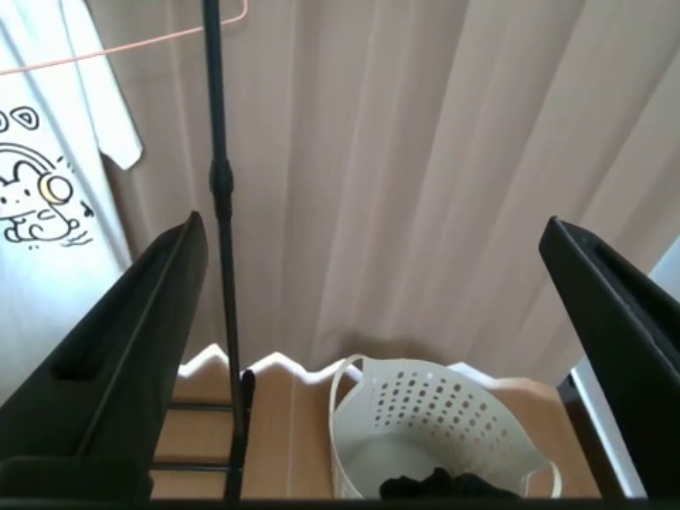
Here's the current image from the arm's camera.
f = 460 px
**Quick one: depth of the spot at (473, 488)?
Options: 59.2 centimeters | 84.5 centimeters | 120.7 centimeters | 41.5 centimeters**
84.5 centimeters

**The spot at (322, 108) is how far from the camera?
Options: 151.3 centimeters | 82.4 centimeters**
82.4 centimeters

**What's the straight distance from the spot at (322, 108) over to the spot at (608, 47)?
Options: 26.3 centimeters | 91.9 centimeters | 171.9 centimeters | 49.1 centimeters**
49.1 centimeters

